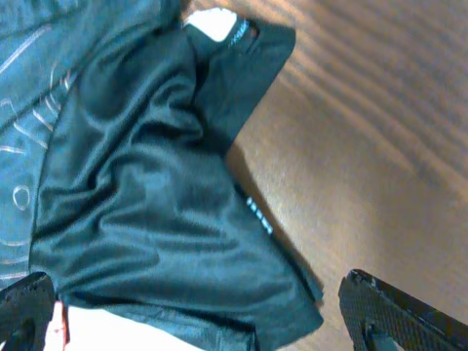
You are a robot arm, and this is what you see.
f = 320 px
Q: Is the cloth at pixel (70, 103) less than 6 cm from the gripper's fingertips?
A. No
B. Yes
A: A. No
